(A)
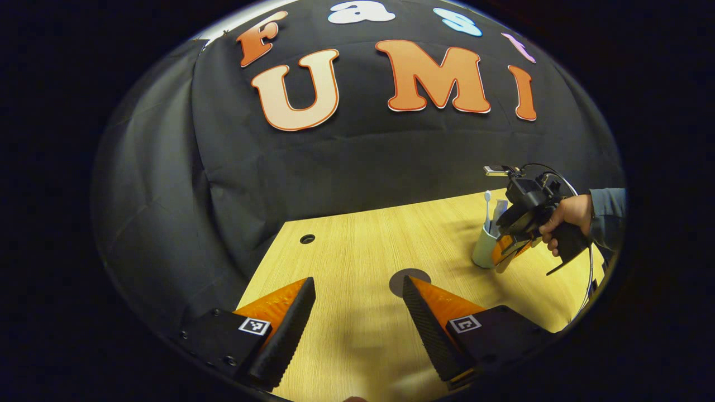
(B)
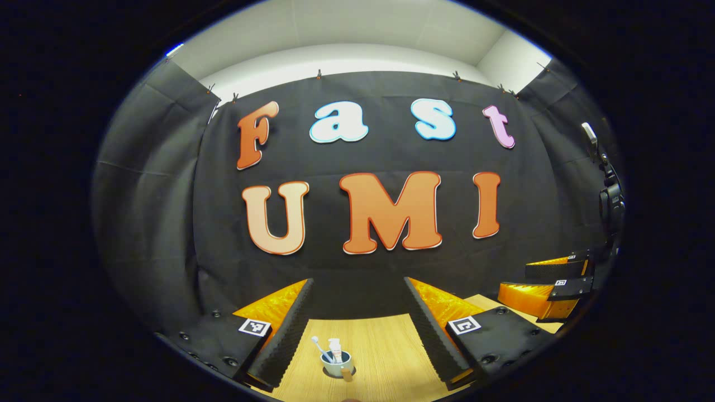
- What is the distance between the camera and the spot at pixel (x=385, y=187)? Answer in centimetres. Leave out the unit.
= 49.5
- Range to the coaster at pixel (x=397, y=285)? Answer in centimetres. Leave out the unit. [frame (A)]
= 37.0
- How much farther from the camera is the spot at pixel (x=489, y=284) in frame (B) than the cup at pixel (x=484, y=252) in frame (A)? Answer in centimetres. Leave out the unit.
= 17.6
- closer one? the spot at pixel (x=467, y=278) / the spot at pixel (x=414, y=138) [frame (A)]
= spot at pixel (x=467, y=278)
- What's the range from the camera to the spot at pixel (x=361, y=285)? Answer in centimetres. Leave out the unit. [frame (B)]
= 46.5
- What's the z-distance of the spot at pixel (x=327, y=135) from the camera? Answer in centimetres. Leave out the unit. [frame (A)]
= 54.2
